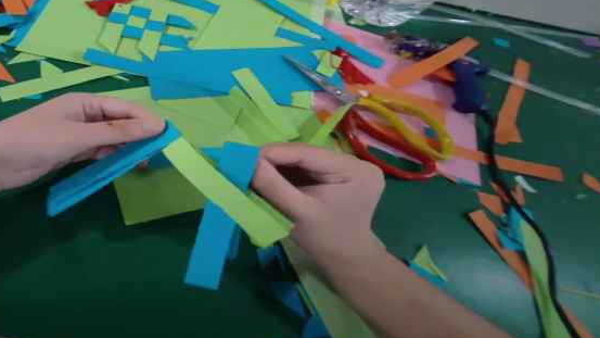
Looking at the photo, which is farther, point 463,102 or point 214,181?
point 463,102

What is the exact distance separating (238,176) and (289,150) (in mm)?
36

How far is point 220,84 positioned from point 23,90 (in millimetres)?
185

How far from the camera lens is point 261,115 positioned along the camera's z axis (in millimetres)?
331

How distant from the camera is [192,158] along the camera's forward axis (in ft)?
0.623

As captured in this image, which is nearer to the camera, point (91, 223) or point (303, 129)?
point (91, 223)

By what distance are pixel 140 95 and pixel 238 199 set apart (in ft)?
0.542

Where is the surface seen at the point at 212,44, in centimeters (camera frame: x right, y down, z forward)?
(-7.8, -16.8, 33.4)

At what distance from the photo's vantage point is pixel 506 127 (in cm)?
49.6

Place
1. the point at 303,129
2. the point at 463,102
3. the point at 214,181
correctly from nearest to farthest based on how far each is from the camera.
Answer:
the point at 214,181 < the point at 303,129 < the point at 463,102

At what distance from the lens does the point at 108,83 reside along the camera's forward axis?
10.51 inches

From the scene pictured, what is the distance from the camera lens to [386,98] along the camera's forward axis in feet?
1.348

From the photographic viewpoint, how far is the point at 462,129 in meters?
0.459

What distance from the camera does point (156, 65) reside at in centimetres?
29.3

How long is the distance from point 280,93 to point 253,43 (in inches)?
3.36

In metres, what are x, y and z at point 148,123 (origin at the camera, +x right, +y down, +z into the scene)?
(-0.083, -0.032, 0.188)

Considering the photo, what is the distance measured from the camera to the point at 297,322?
11.28 inches

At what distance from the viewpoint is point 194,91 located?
0.304 meters

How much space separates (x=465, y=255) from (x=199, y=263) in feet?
0.824

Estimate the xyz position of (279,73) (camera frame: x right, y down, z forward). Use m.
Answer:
(-0.014, -0.127, 0.360)

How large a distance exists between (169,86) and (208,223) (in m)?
0.174

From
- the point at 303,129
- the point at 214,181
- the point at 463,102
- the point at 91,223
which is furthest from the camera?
the point at 463,102
